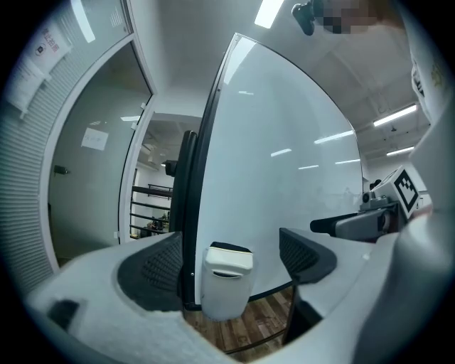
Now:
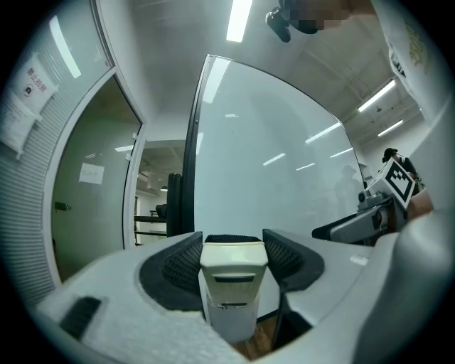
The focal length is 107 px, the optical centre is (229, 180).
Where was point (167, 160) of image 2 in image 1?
[171, 135]
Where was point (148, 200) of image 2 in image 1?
[148, 173]
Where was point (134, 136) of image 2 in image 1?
[143, 105]
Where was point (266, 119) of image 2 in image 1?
[283, 108]
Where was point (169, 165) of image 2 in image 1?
[173, 141]
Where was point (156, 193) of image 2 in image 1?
[156, 167]
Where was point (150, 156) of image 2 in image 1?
[155, 129]
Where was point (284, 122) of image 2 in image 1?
[300, 116]
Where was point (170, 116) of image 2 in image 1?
[182, 91]
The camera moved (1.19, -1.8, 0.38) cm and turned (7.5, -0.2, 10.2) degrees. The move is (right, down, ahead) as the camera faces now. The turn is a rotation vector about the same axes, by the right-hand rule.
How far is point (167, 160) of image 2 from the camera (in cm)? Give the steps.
In image 1: (171, 135)
Lens distortion: too large to triangulate
Estimated depth ≈ 358.5 cm
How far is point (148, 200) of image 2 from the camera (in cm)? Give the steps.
In image 1: (148, 173)
Lens distortion: too large to triangulate
Estimated depth ≈ 399.3 cm
